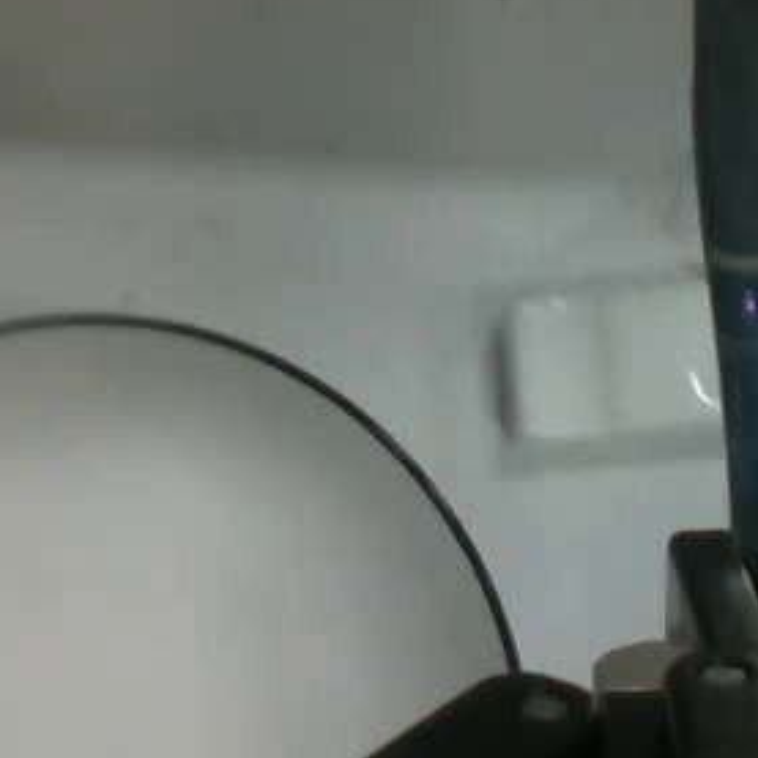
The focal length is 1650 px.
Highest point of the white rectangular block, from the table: 1.6cm
